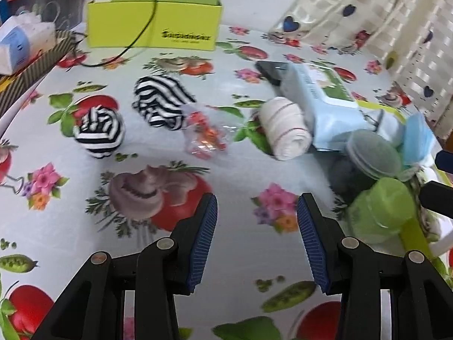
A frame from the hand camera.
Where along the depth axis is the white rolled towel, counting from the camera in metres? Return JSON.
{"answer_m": 0.239}

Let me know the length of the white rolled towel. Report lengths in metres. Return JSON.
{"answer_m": 0.074}

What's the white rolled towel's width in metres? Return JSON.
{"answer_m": 0.046}

